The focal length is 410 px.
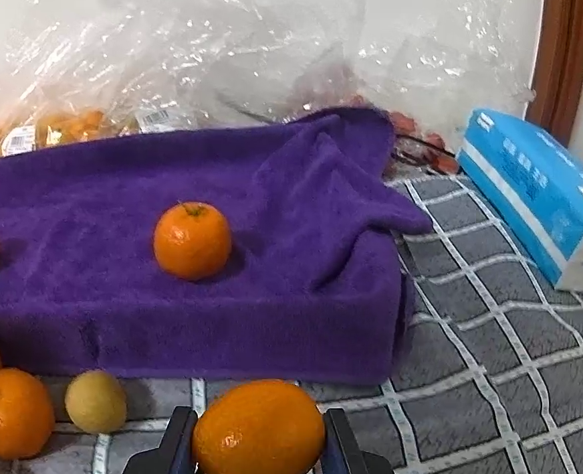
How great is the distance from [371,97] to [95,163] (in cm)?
27.4

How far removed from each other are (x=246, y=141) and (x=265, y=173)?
0.044m

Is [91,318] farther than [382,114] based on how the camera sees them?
No

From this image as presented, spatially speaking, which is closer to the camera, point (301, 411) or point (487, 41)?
point (301, 411)

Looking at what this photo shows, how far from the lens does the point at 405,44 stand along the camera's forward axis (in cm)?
43.1

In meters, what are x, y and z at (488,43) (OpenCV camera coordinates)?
(0.204, -0.209, 0.362)

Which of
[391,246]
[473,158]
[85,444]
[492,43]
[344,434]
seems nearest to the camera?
[344,434]

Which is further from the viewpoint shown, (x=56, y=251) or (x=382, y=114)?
(x=382, y=114)

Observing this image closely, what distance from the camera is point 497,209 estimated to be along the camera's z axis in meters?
0.286

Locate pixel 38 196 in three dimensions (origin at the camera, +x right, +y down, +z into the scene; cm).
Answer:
(-21.1, -4.3, 30.2)

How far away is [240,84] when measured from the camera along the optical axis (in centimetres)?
34.3

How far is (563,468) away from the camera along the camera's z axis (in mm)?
130

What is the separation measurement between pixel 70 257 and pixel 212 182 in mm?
122

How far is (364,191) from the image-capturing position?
25.1 centimetres

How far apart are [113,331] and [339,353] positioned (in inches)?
3.79

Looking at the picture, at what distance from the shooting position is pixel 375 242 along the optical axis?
20.3cm

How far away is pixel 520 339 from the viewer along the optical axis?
0.610 feet

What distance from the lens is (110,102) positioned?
1.259ft

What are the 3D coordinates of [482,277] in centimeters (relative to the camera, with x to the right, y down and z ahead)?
(11.4, 2.0, 22.7)

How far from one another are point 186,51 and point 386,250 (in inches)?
10.36

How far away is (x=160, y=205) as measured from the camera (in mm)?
285

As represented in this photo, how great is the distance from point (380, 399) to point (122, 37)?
40.1cm

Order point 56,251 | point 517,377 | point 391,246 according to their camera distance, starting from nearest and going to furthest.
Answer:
point 517,377 → point 391,246 → point 56,251
